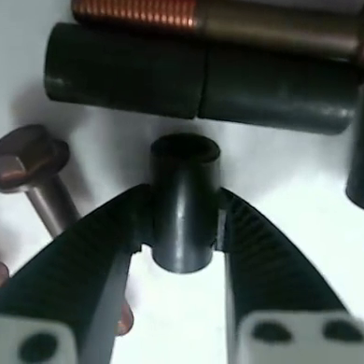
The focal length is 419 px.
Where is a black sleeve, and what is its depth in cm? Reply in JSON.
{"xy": [183, 182], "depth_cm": 10.5}
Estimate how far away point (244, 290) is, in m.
0.088
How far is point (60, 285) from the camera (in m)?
0.089
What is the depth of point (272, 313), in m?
0.081
